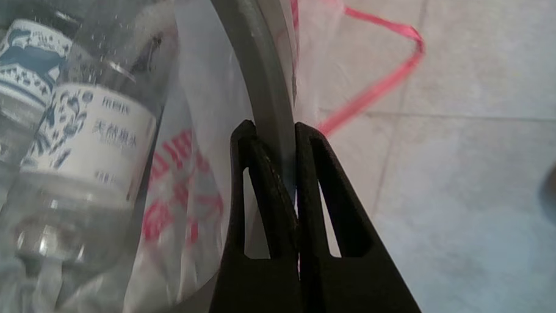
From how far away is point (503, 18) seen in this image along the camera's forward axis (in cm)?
40.9

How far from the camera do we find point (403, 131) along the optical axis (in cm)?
47.0

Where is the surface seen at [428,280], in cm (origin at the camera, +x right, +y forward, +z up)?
(22.2, 60.1, -18.5)

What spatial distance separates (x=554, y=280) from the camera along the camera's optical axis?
2.056 feet

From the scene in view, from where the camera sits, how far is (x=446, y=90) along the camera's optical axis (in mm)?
445

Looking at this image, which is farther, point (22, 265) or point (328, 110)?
point (328, 110)

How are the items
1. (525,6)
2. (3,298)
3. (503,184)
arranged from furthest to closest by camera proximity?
1. (503,184)
2. (525,6)
3. (3,298)

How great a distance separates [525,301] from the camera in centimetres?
64.6

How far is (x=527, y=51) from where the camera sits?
43.1 centimetres

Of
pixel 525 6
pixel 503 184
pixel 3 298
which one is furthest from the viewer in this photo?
pixel 503 184

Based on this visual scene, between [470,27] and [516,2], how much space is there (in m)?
0.047

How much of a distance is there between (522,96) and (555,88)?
36mm

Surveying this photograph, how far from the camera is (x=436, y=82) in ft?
1.440

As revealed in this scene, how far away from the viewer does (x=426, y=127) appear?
0.468 metres

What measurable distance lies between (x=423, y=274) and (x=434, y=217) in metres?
0.107

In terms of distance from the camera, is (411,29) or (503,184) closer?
(411,29)

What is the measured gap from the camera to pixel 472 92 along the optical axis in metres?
0.449

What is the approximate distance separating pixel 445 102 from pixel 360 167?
0.399 ft

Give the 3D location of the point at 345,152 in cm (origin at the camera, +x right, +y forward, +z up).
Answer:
(7.9, 48.1, 0.5)

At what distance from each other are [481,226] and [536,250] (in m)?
0.113

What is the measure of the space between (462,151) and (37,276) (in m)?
0.462

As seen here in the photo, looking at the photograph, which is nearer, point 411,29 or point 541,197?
point 411,29

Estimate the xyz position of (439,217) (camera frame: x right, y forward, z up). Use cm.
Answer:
(21.4, 54.1, -8.2)
